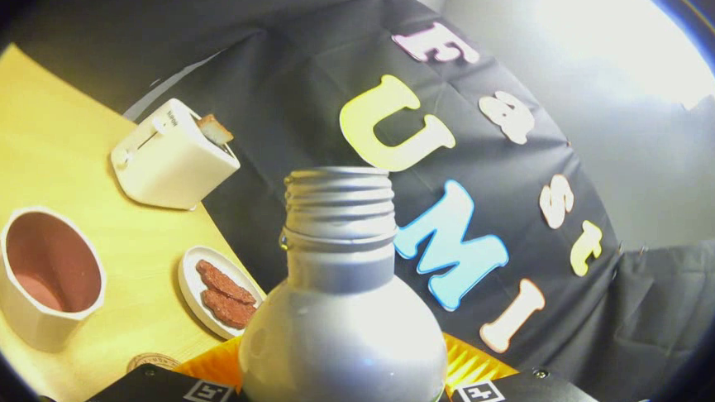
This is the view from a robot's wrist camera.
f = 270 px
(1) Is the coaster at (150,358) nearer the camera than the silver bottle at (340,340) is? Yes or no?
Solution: No
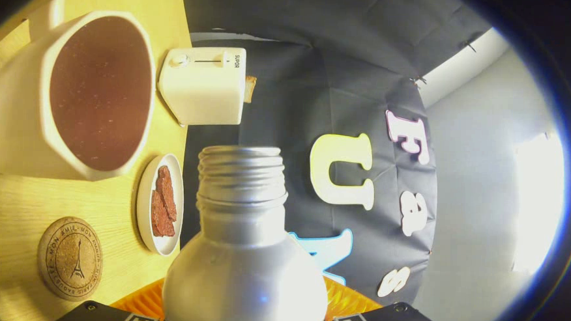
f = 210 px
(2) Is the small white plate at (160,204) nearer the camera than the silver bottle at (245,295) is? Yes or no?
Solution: No
